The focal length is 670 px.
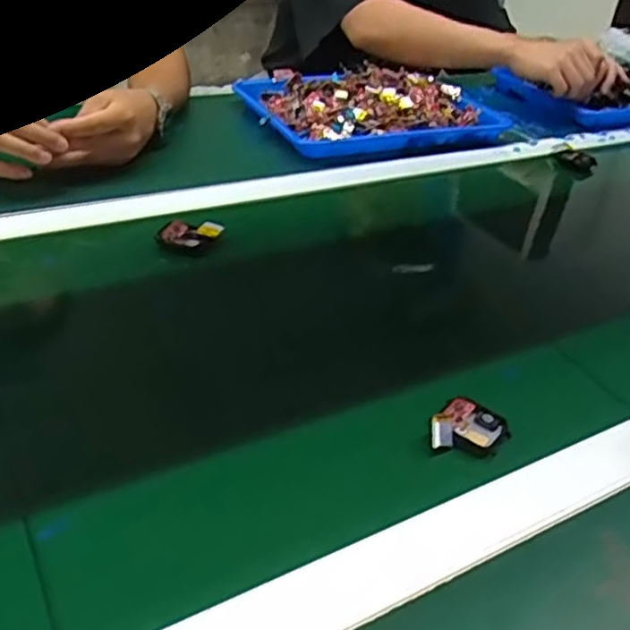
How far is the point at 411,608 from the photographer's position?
0.343m

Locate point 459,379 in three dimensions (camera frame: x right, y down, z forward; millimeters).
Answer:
(102, 46, 471)

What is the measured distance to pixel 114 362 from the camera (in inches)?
54.10

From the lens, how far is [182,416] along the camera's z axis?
1.535m

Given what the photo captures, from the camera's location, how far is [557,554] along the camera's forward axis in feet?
1.233

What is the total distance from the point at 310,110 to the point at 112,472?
2.737 feet

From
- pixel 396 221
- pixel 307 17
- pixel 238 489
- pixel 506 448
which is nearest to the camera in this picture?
pixel 238 489

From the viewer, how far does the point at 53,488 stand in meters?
1.184

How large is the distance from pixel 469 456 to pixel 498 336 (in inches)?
69.91

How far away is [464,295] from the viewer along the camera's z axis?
83.74 inches

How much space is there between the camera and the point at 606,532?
390 mm

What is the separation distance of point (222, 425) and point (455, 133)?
949mm

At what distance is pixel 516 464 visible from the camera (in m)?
0.440

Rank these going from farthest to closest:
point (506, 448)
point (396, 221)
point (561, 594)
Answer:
point (396, 221)
point (506, 448)
point (561, 594)

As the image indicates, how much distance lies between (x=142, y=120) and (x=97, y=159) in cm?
6.8

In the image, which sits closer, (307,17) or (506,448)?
(506,448)

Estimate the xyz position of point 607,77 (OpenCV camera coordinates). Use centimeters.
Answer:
(45.1, -36.7, 103.1)

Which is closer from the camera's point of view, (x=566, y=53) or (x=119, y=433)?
(x=566, y=53)

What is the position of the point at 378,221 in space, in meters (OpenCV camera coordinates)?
(0.137, -0.203, 1.453)

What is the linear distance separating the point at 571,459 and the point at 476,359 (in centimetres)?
165.5

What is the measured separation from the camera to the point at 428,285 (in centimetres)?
207.7

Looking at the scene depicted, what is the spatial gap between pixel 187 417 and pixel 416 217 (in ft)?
2.266

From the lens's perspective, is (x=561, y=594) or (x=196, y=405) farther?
(x=196, y=405)
